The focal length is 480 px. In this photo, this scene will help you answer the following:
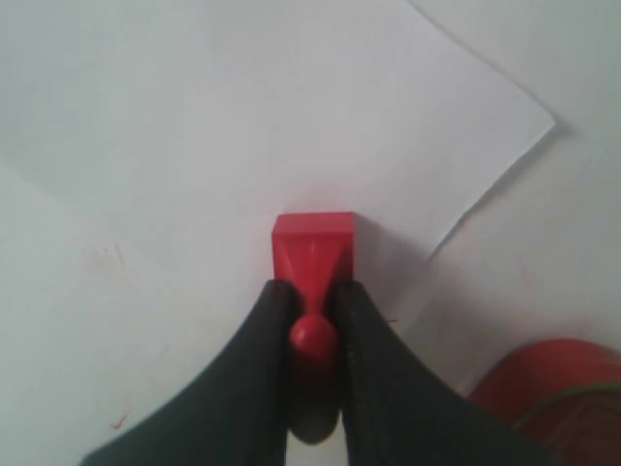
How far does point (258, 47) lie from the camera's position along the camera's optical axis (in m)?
0.117

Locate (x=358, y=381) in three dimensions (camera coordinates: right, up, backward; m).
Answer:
(0.008, -0.027, -0.077)

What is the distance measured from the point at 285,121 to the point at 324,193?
21 mm

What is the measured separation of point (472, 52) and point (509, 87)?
0.012 m

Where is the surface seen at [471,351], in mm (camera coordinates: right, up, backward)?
(45, -39, -134)

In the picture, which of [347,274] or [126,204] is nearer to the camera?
[347,274]

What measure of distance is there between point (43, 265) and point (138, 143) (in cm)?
4.7

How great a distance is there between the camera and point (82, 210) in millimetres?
132

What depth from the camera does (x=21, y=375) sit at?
0.481 ft

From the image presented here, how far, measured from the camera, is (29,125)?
0.414ft

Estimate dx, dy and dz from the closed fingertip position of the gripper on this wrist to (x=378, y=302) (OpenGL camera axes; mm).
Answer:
(18, 8, -12)

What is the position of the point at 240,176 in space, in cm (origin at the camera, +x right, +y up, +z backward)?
(-1.8, 0.9, -12.7)

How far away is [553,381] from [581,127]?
61 mm

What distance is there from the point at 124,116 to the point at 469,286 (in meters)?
0.101

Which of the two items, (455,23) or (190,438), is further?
(455,23)

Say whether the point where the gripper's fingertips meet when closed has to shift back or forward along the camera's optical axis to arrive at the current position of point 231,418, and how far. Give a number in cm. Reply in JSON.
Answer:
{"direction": "back", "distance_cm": 5.4}

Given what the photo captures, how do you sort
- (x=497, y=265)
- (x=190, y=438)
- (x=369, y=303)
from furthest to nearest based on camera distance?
(x=497, y=265)
(x=369, y=303)
(x=190, y=438)

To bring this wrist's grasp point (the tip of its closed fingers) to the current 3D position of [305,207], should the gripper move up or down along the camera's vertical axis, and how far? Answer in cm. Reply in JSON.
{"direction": "up", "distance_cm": 3.5}

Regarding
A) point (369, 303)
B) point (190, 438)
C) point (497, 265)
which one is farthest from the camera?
point (497, 265)

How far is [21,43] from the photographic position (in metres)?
0.121

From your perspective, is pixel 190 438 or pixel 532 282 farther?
pixel 532 282

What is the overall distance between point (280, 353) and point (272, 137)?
0.056 meters

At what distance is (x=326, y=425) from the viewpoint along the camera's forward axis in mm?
100

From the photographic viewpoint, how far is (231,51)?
4.65 inches

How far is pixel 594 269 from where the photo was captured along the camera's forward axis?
0.125 meters

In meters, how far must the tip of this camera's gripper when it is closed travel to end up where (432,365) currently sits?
0.038

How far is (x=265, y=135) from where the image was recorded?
123 millimetres
